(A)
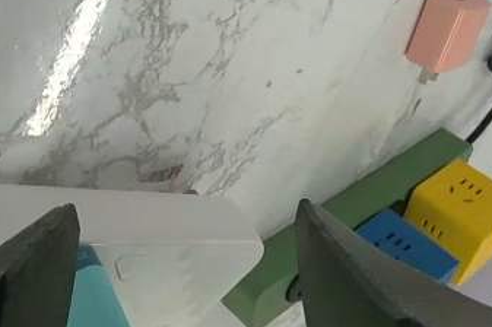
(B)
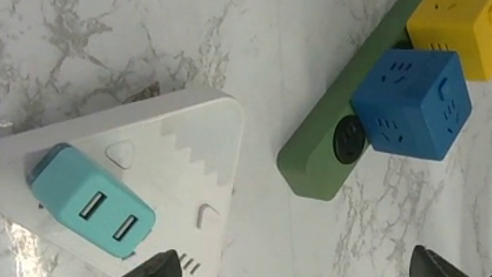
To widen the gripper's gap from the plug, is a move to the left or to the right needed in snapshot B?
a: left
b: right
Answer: b
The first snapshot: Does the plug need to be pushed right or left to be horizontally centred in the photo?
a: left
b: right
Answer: a
